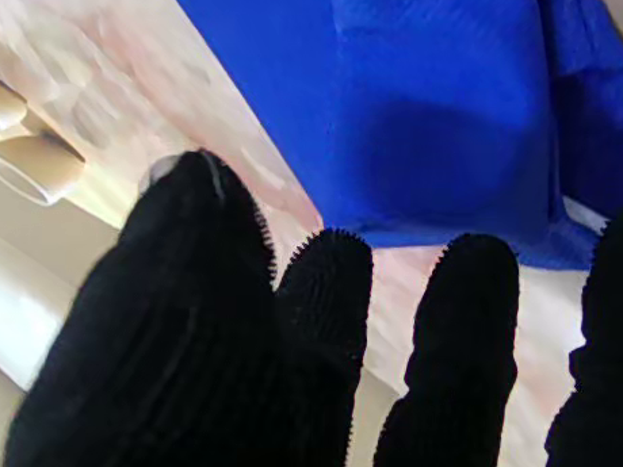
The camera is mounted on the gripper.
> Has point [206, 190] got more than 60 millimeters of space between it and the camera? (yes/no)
yes
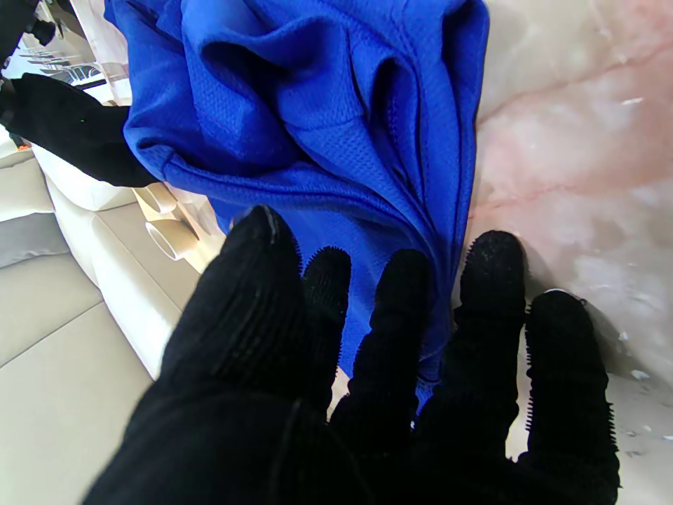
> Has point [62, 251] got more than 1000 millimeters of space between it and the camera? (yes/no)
no
